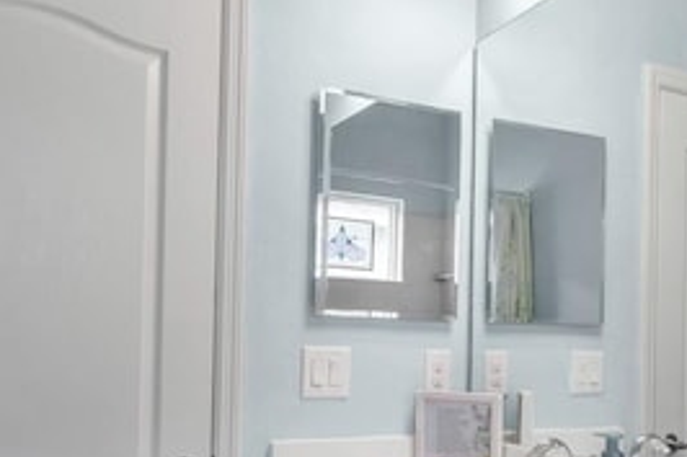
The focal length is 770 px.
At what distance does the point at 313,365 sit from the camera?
1.80 metres

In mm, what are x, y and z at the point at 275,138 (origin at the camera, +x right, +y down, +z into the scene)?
(-154, -201, 1853)

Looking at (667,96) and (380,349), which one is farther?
(380,349)

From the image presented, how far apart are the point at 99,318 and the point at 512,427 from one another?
3.27 feet

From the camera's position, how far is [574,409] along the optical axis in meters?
1.65

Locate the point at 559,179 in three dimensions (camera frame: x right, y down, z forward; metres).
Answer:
(0.50, -0.11, 1.78)

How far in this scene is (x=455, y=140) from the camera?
2.04 meters

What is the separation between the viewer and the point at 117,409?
5.28ft

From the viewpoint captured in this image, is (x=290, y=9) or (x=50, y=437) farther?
(x=290, y=9)

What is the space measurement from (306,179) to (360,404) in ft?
1.83

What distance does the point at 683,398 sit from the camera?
4.44 feet

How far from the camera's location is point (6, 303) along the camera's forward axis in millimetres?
1562

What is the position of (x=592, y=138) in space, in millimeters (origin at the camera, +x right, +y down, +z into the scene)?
(546, -190, 1679)

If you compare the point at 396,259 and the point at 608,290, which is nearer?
the point at 608,290

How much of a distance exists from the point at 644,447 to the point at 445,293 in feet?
2.25

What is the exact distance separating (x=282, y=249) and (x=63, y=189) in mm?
485

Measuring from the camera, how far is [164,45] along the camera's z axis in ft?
5.78

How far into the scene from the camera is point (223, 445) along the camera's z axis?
1.68 meters

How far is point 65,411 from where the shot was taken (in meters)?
1.57

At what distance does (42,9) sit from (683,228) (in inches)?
52.9

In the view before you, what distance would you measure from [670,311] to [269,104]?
3.30ft
